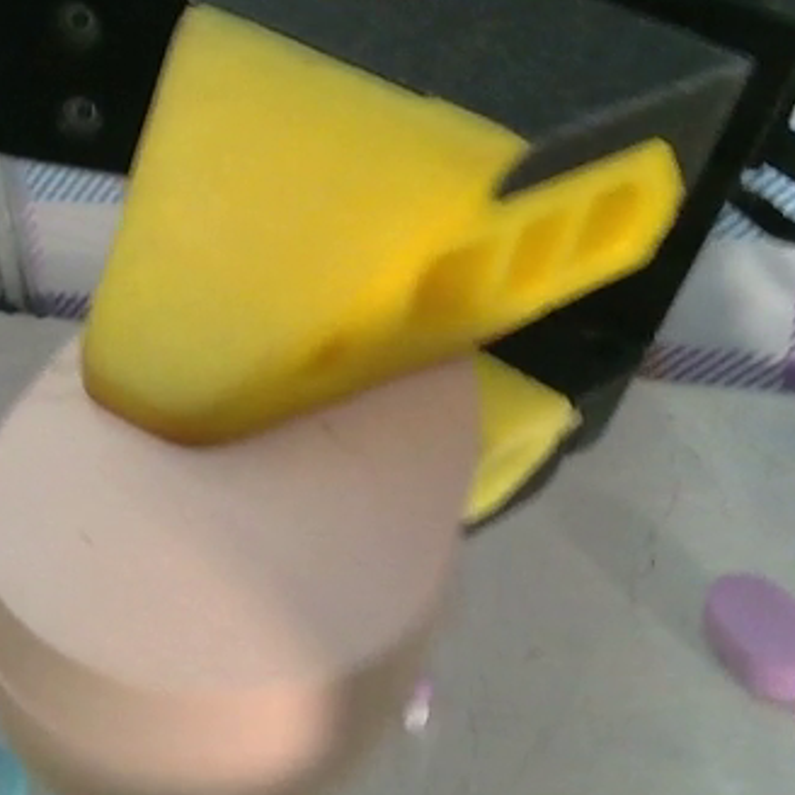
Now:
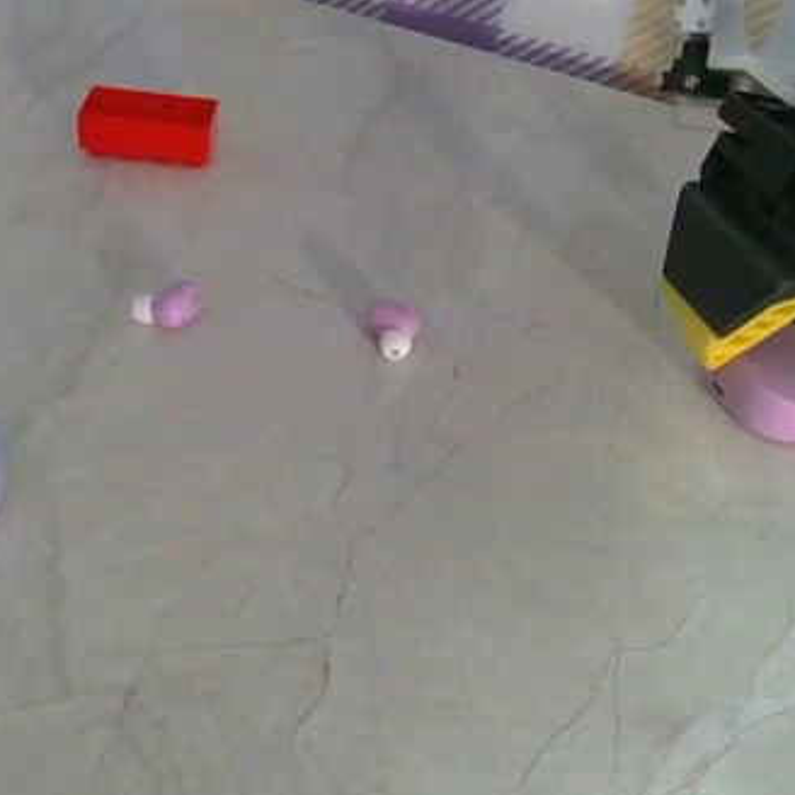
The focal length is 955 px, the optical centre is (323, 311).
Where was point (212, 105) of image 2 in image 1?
hidden
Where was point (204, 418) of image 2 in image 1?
out of view
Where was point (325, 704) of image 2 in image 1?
out of view
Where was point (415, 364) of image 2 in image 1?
[435, 728]
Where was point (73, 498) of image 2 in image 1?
out of view
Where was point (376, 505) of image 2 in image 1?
out of view
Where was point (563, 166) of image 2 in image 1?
hidden
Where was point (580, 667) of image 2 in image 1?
out of view
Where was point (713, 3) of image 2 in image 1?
moved
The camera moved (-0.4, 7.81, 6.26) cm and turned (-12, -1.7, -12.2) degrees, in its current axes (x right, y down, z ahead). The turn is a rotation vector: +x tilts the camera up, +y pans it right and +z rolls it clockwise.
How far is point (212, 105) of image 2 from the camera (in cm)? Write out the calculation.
In image 1: hidden, so can't triangulate
Estimated depth ≈ 47.1 cm
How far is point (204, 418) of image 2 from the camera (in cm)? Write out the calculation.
In image 1: out of view, so can't triangulate
Estimated depth ≈ 33.9 cm
